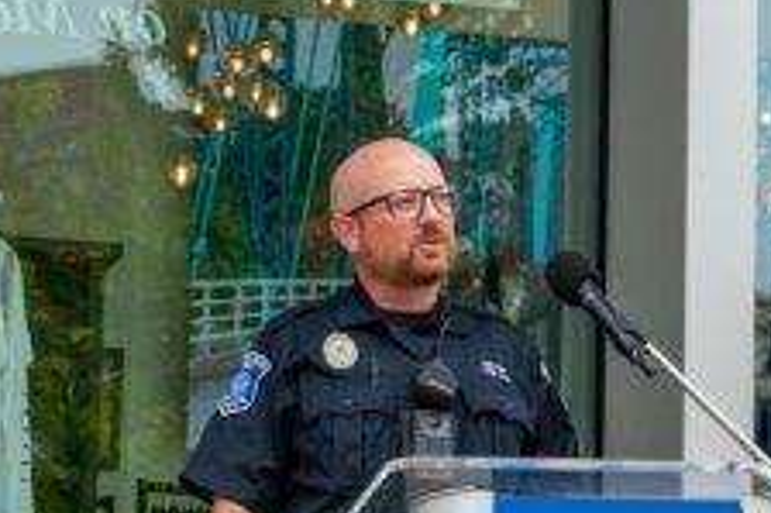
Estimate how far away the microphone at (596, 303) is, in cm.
587.1
